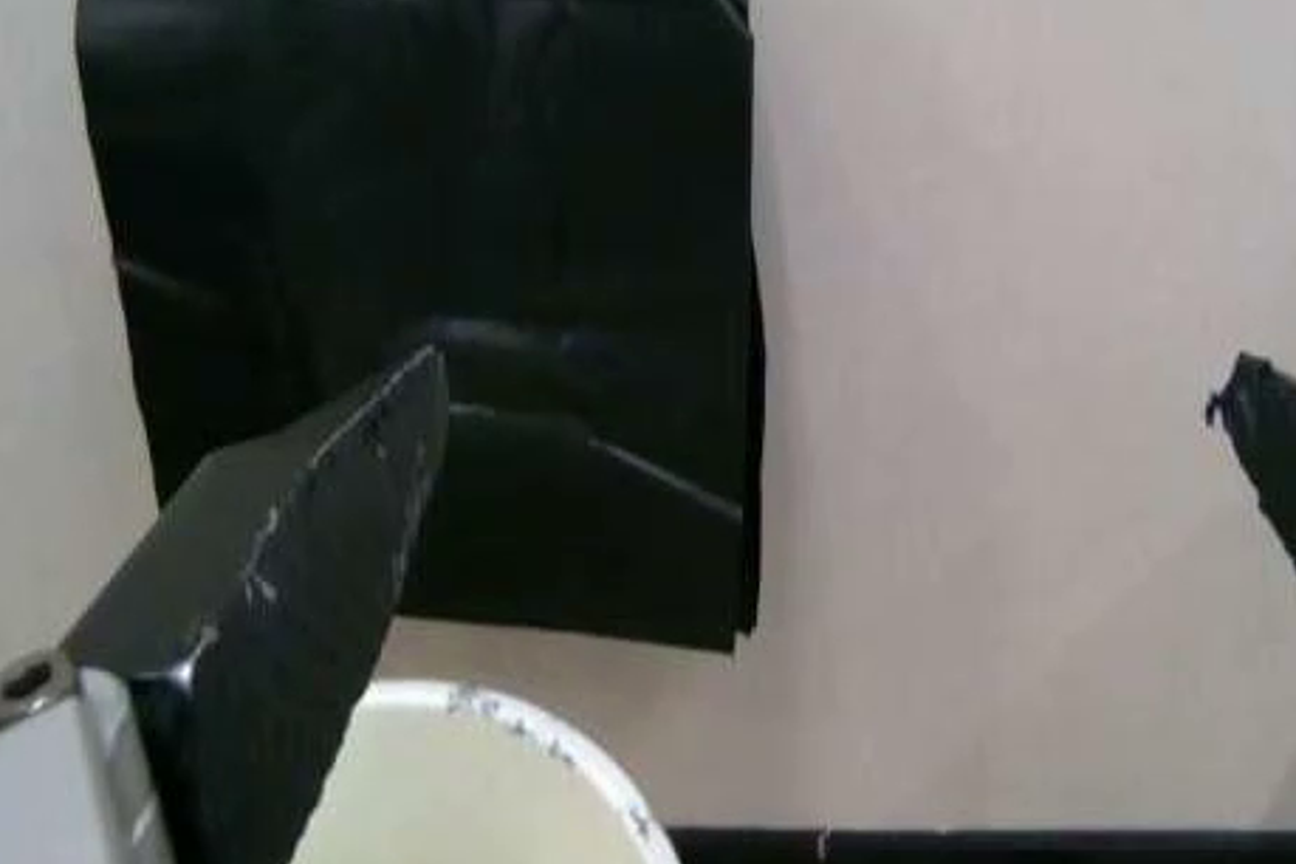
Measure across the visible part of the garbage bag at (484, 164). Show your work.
Physical size ~ 29.9 cm
Edge pixels: (100, 182), (749, 153)
Apparent size = sqrt((749 - 100)**2 + (182 - 153)**2) = 650 px
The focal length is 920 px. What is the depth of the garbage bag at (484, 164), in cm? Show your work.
Depth = focal length * physical size / apparent size = 920 * 29.9 / 650 = 42.3 cm
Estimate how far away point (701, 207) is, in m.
0.410
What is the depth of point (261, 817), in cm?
7.6
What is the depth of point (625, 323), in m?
0.425
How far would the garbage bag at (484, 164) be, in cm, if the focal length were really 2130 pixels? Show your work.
Depth = focal length * physical size / apparent size = 2130 * 29.9 / 650 = 98.0 cm
